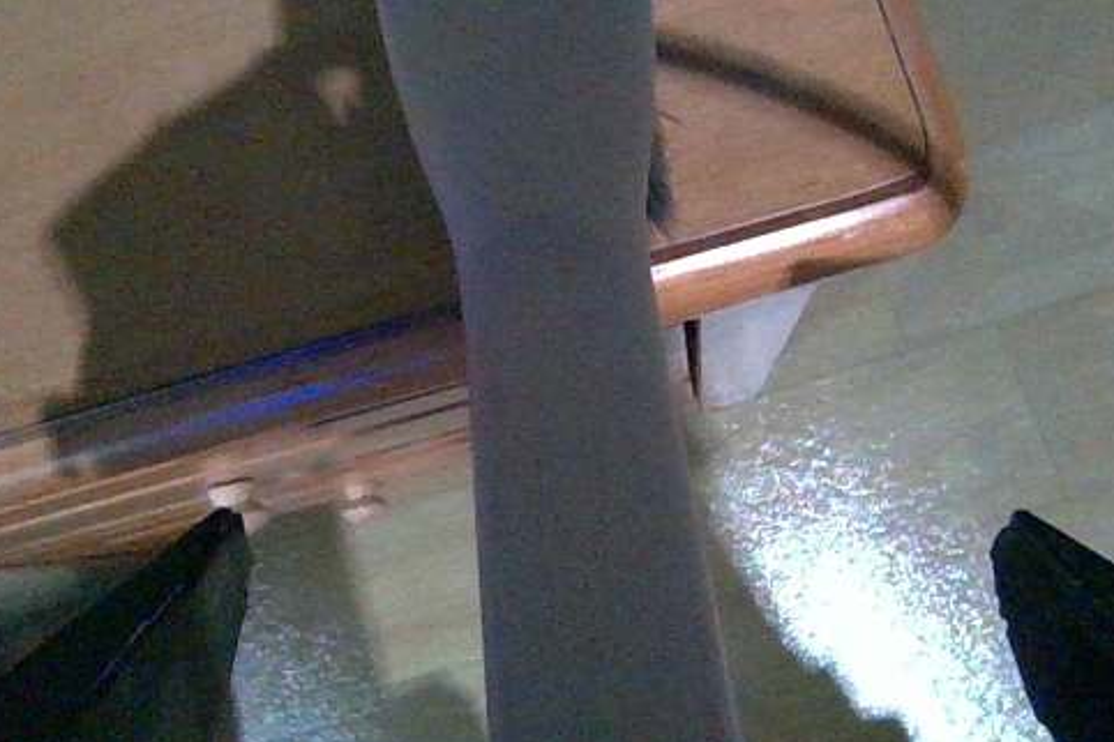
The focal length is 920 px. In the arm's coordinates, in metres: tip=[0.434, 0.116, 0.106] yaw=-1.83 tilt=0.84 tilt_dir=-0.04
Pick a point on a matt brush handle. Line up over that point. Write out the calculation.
Matt brush handle: pixel (540, 353)
Spot straight below the gripper: (611, 547)
Gap right in the picture ≈ -0.008 m
Gap up in the picture ≈ 0.021 m
Picture right, in the arm's axes = (cos(yaw), sin(yaw)) = (cos(-1.83), sin(-1.83)) = (-0.256, -0.967)
Picture up, in the arm's axes = (-sin(yaw), cos(yaw)) = (0.967, -0.256)
Move = gap right * picture right + gap up * picture up = -0.008 * (-0.256, -0.967) + 0.021 * (0.967, -0.256) = (0.022, 0.002) m
Target = tip + move = (0.434, 0.116) + (0.022, 0.002) = (0.456, 0.118) m
Length of the move = sqrt(0.022^2 + 0.002^2) = 0.022 m
Lined up already (within 0.02 m)? 0.022 >= 0.02, so no
